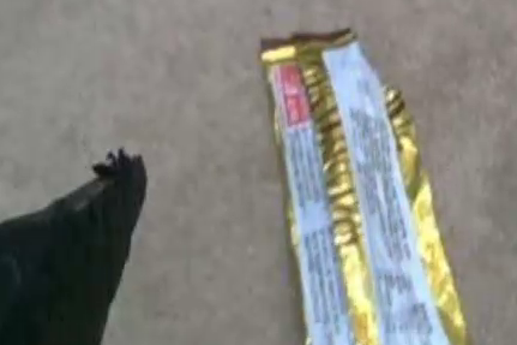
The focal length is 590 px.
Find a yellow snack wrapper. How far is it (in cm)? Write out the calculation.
Pixel: (378, 299)
Edges: (301, 304), (454, 282)
Span in pixels = √((454 - 301)² + (304 - 282)²) = 155 px
Real span ≈ 6.8 cm
Depth = focal length · real span / span in pixels = 590 · 6.8 / 155 = 25.9 cm
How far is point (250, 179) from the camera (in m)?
0.270
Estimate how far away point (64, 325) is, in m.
0.089
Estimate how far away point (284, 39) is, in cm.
31.3
